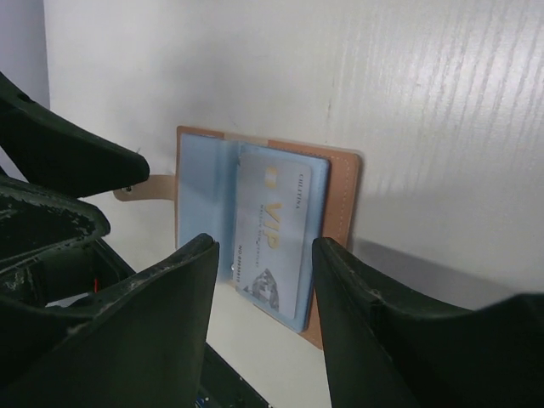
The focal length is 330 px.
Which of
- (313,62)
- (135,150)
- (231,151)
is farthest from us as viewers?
(135,150)

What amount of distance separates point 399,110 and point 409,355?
11.1cm

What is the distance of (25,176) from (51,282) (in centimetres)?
26.2

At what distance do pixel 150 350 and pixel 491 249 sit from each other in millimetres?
117

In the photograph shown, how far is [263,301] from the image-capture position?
0.202 m

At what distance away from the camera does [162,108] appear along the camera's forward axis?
28.0 cm

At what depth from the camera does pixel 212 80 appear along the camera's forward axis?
0.747 feet

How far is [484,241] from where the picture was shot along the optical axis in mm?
121

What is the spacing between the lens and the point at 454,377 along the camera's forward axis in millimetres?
44

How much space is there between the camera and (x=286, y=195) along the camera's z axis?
7.09 inches

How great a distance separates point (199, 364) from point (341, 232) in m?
0.086

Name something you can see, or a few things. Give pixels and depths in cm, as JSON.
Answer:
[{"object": "card", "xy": [277, 225], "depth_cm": 18.7}, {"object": "holder", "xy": [199, 192], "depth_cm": 24.1}]

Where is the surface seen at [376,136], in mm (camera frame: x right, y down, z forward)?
(47, -29, 147)

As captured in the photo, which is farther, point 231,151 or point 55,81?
point 55,81

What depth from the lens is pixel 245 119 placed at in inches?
8.20

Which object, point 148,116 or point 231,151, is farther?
point 148,116

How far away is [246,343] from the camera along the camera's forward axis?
0.231 meters

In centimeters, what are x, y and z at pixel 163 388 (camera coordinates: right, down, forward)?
(-2.5, 4.3, 7.7)
